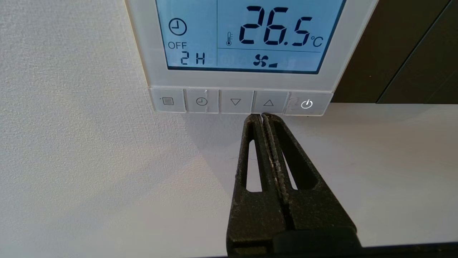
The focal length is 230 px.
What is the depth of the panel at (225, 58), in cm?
9.4
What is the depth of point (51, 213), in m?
0.220
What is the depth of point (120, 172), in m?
0.179
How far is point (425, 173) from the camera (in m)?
0.194
